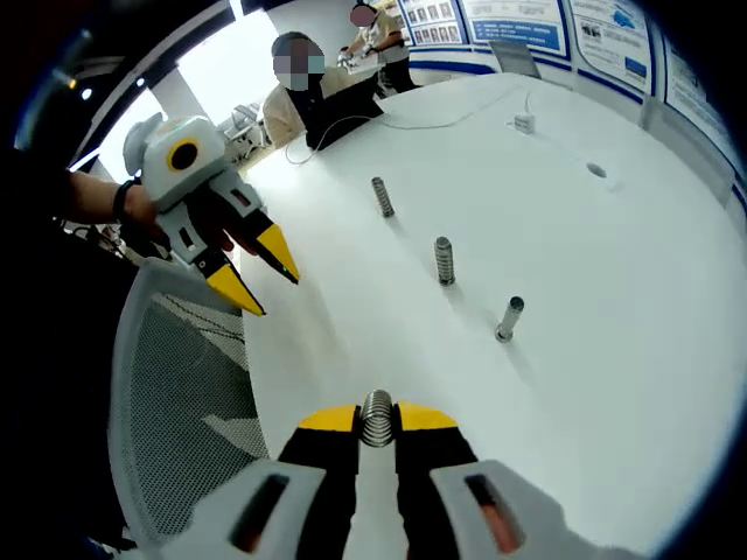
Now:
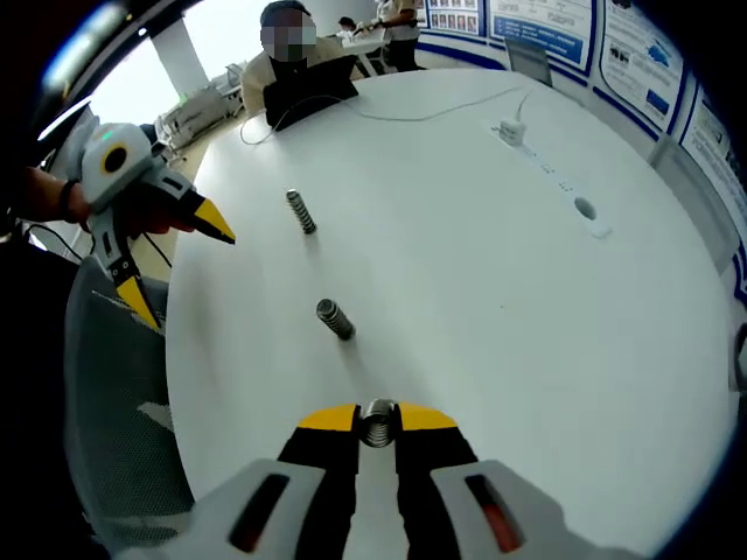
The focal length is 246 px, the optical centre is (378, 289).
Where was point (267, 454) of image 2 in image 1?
hidden
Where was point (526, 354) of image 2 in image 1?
[586, 277]
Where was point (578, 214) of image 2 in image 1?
[591, 174]
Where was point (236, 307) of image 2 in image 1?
[325, 285]
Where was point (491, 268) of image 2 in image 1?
[540, 221]
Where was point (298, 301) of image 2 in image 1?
[390, 268]
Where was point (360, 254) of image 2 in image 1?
[435, 225]
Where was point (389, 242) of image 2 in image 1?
[456, 213]
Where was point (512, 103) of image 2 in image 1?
[520, 99]
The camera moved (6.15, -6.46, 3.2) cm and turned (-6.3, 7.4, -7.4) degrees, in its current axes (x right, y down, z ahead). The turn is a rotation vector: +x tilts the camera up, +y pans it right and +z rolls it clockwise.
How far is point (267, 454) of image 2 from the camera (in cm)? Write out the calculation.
Same point in image 1: hidden, so can't triangulate
Depth ~ 16.7 cm
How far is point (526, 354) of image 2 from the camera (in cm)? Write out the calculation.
Same point in image 1: (586, 277)
Lens distortion: too large to triangulate
Depth ~ 18.1 cm
